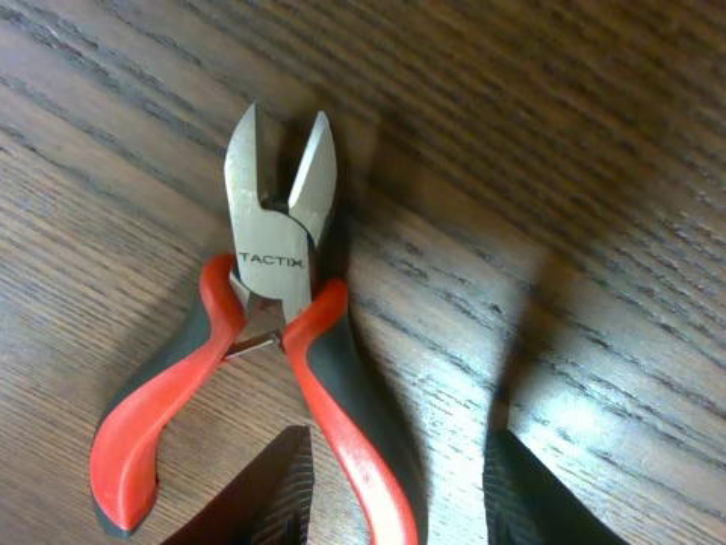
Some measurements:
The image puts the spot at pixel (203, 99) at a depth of 3.1in.
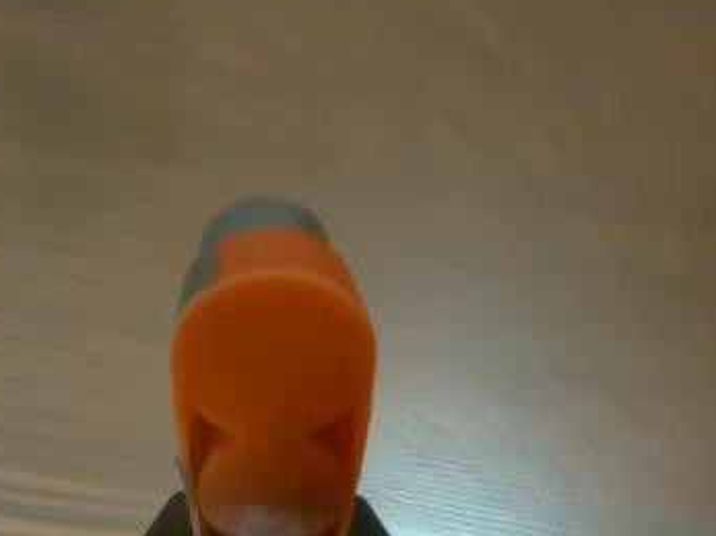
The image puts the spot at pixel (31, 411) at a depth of 8.7in.
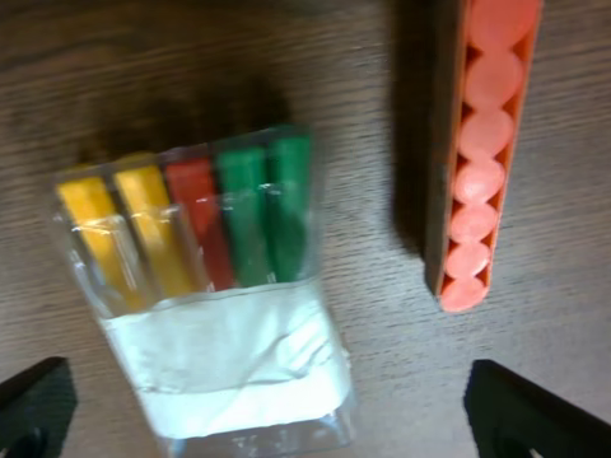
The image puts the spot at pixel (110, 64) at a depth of 3.8in.
